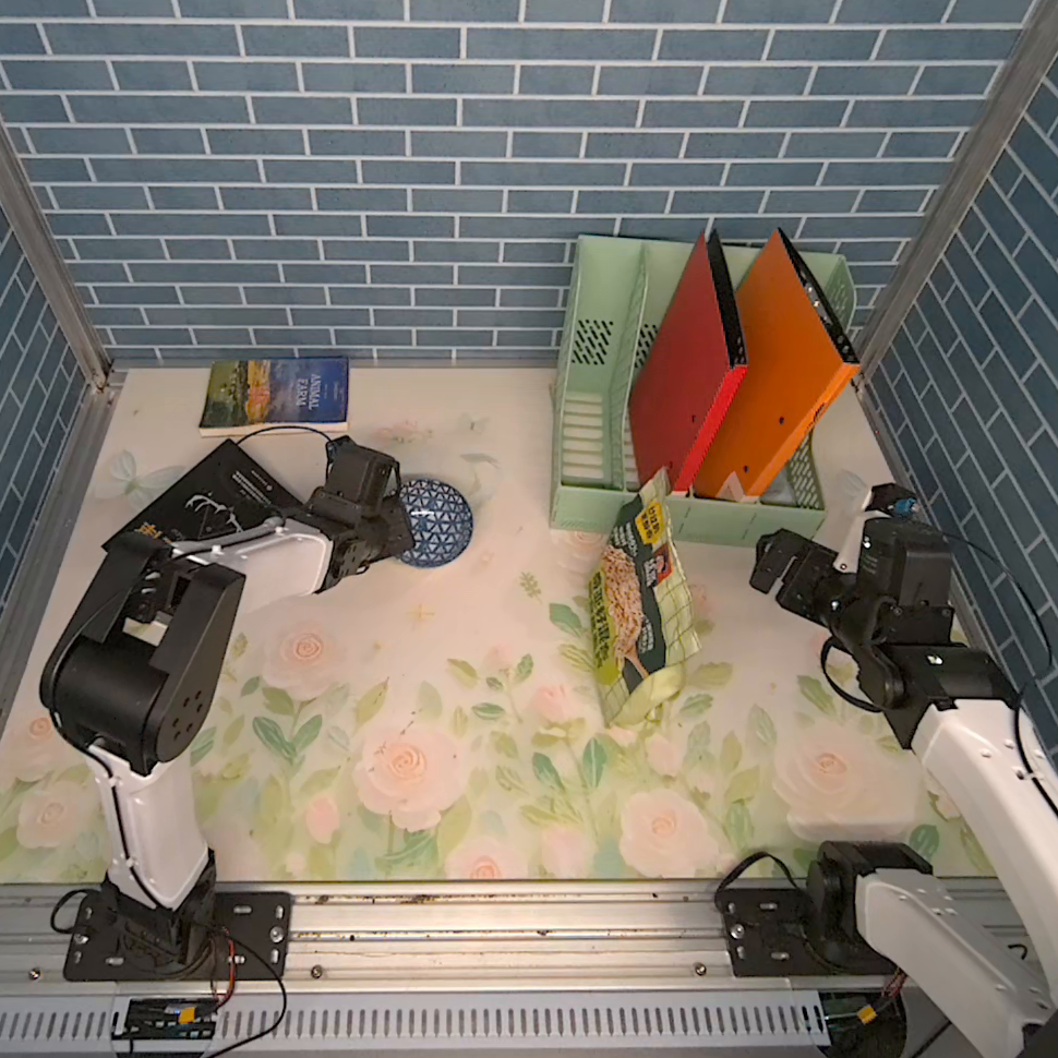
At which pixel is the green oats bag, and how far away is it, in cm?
(644, 638), 81.0 cm
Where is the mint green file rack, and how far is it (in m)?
(617, 292), 1.064 m
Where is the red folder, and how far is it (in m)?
(683, 393), 0.832 m
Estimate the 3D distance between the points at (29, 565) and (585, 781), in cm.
75.7
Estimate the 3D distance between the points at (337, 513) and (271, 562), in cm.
17.0
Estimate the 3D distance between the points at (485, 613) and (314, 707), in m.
0.226
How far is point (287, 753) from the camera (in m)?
0.862
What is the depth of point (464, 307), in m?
1.183
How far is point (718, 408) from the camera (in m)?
0.849
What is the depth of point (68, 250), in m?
1.109
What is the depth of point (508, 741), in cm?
87.2
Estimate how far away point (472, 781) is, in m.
0.844
